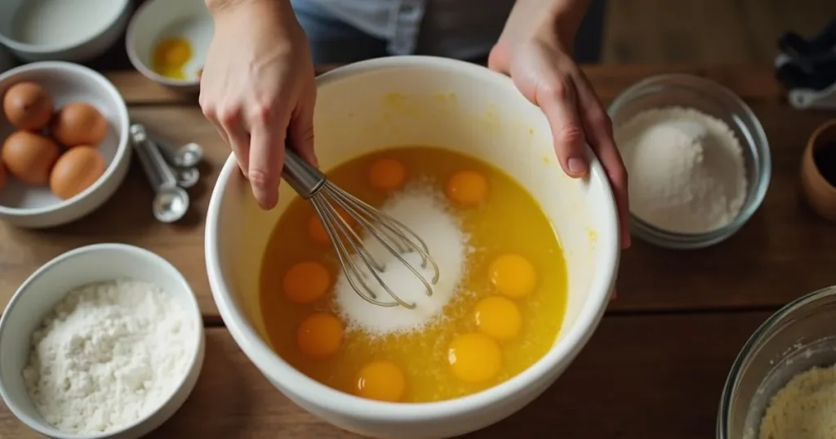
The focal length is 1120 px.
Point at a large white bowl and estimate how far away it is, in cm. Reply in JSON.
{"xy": [452, 126], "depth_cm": 98.6}
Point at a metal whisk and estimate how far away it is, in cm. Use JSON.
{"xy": [350, 237], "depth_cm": 94.4}
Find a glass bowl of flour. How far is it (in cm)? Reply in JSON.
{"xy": [689, 160], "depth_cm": 96.8}
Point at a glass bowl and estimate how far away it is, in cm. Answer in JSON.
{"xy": [718, 109], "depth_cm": 104.9}
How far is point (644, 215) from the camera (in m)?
0.966
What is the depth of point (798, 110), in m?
1.054
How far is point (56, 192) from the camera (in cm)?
100.9
